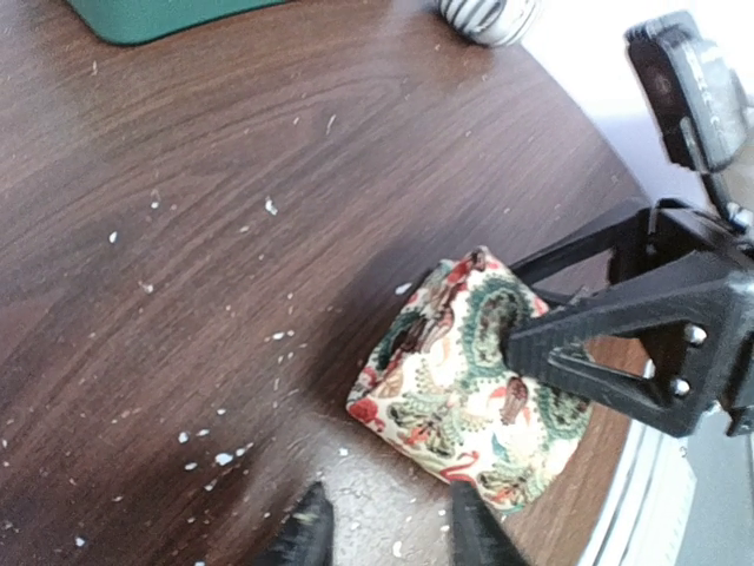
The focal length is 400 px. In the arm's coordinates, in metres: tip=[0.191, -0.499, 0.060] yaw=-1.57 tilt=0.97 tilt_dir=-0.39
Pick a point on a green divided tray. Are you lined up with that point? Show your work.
Green divided tray: at (126, 22)
Going straight down, the gripper lands at: (329, 486)
Gap right in the image ≈ -0.134 m
Gap up in the image ≈ 0.185 m
Image right, in the arm's axes = (cos(yaw), sin(yaw)) = (cos(-1.57), sin(-1.57)) = (0.001, -1.000)
Image up, in the arm's axes = (-sin(yaw), cos(yaw)) = (1.000, 0.001)
Move = gap right * image right + gap up * image up = -0.134 * (0.001, -1.000) + 0.185 * (1.000, 0.001) = (0.185, 0.134) m
Goal = tip + move = (0.191, -0.499) + (0.185, 0.134) = (0.376, -0.365) m
Distance to move = sqrt(0.185^2 + 0.134^2) = 0.228 m
Lined up (within 0.02 m)? 0.228 >= 0.02, so no
